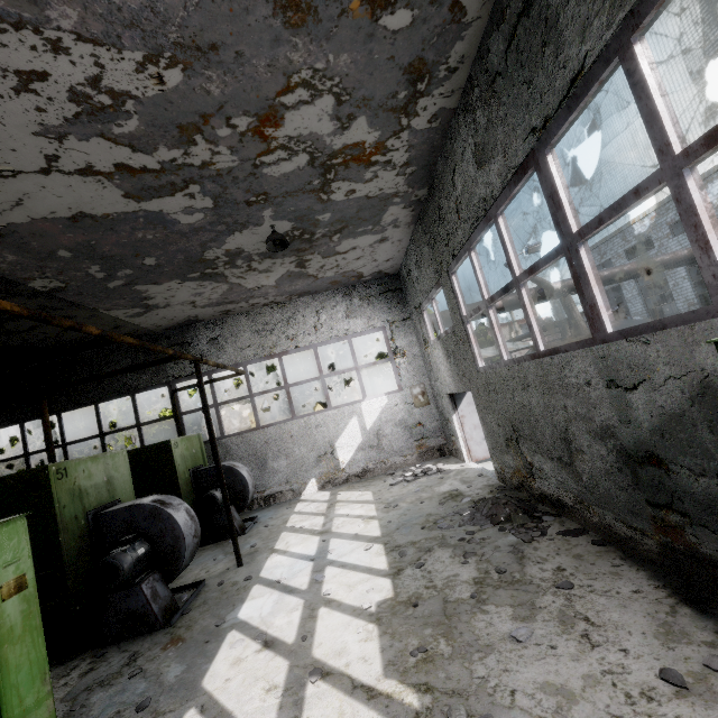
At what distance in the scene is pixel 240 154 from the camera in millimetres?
5668

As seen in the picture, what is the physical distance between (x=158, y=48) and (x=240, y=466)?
31.9 ft

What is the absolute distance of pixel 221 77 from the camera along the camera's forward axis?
173 inches

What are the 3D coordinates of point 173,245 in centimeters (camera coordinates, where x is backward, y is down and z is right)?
(-769, -244, -398)

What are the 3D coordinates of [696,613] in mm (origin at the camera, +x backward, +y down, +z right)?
(-3336, 2361, 3133)

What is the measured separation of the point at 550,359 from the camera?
5.12 m

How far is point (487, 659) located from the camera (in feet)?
11.3

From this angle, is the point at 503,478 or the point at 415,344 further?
the point at 415,344

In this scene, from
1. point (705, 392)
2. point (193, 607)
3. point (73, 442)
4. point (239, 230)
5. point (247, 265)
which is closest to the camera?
point (705, 392)

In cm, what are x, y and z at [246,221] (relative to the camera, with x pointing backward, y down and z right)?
(-754, -289, -237)

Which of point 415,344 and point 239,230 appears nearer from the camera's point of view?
point 239,230

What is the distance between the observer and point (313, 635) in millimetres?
4523

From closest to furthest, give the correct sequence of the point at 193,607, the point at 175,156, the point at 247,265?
the point at 175,156, the point at 193,607, the point at 247,265

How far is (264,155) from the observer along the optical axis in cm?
582

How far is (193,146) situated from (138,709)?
7.15m

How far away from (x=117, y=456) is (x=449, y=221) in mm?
8458

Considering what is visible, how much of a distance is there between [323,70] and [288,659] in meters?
7.27

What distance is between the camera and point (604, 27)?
3.06 m

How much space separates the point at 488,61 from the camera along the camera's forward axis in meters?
4.75

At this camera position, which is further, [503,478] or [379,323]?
[379,323]

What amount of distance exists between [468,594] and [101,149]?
25.1 ft

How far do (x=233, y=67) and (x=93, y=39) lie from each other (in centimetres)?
139

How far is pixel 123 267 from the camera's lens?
8.05 metres
